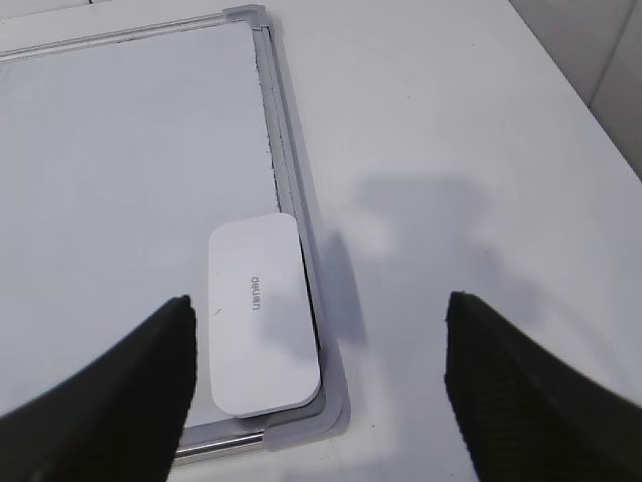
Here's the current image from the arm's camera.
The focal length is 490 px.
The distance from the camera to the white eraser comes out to 29.3 centimetres.
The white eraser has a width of 6.1 centimetres.
